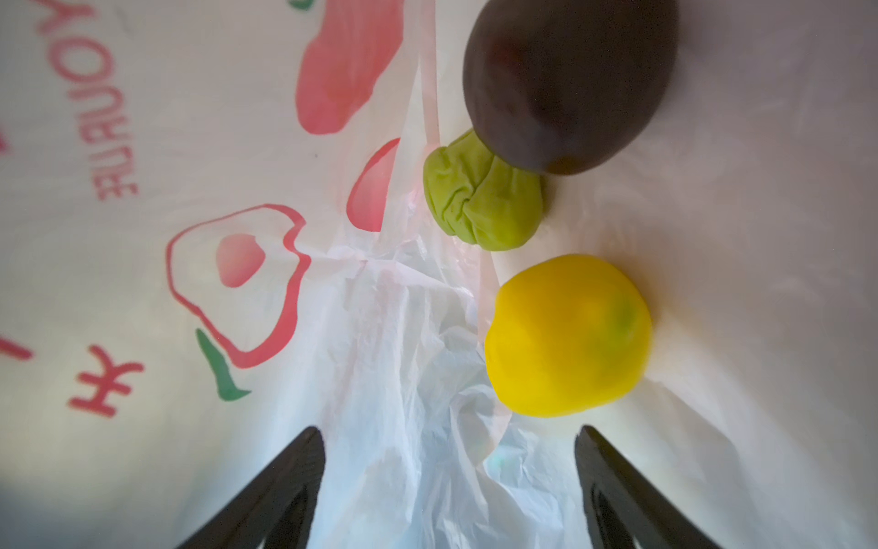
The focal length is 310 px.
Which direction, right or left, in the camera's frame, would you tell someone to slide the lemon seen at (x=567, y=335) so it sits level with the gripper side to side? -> Left.
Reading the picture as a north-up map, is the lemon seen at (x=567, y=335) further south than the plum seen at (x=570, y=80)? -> Yes.
